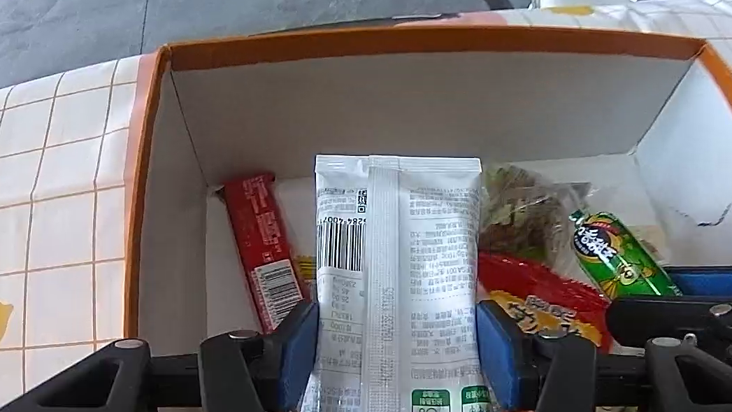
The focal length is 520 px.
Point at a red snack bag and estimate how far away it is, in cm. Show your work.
Position in the image: (251, 203)
Endpoints: (240, 259), (289, 247)
Apparent size = √((289 - 240)² + (259 - 247)²) = 50 px
True size ≈ 2.5 cm
Depth = focal length × true size / apparent size = 520 × 2.5 / 50 = 26.0 cm
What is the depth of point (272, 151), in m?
0.273
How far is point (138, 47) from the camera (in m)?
0.916
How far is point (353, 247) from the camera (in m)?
0.157
